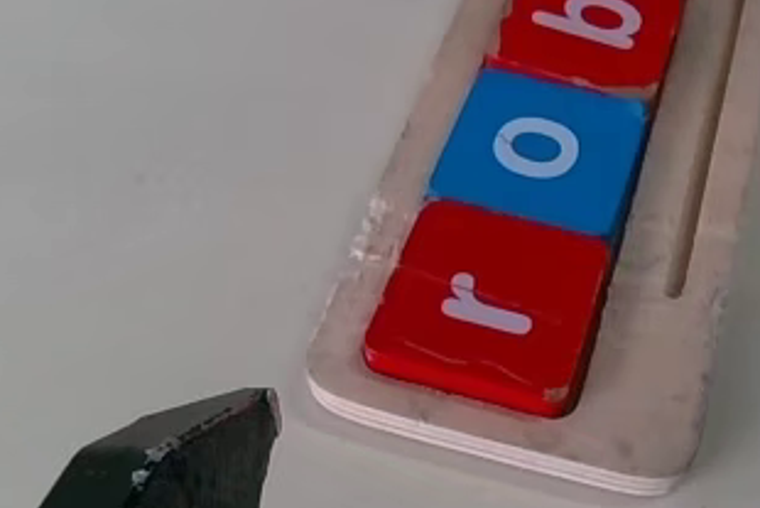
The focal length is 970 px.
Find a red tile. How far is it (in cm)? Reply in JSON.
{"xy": [596, 28], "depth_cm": 17.4}
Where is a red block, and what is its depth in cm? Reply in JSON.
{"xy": [486, 312], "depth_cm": 14.3}
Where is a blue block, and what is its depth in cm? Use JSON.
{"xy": [540, 150], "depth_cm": 15.9}
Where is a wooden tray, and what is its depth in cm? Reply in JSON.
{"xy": [628, 440], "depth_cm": 14.0}
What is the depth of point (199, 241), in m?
0.153
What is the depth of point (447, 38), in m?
0.177
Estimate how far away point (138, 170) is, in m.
0.159
